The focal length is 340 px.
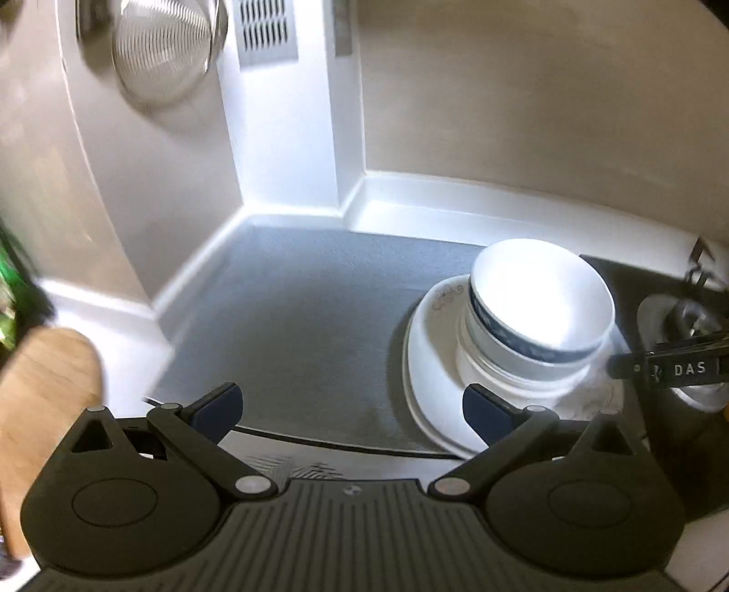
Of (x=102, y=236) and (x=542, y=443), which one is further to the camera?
(x=102, y=236)

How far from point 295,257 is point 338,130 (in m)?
0.212

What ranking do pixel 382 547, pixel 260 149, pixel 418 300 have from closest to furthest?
pixel 382 547, pixel 418 300, pixel 260 149

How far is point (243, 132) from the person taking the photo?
0.449 meters

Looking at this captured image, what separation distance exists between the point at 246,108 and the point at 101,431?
49.3cm

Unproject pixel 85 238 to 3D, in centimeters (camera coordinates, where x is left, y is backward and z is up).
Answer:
(39.4, -35.6, 9.5)

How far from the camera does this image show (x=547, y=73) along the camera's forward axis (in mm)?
404

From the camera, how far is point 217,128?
0.408m

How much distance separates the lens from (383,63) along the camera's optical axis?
1.524ft

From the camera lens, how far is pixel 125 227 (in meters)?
0.338

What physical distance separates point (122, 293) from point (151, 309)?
8.1cm

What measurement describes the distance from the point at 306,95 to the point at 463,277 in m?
0.328

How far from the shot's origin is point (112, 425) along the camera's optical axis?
7.1 cm

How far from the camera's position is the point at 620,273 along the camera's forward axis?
36.4cm

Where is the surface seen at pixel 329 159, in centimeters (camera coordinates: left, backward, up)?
(4.6, -45.8, 21.2)

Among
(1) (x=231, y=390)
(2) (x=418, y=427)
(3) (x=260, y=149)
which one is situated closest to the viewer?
(1) (x=231, y=390)

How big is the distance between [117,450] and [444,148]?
2.023 feet

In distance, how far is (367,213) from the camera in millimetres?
474

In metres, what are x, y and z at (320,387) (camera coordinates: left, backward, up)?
(0.033, -0.264, -0.066)

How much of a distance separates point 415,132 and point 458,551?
2.005ft

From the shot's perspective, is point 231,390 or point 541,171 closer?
point 231,390

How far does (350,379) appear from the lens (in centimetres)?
26.9
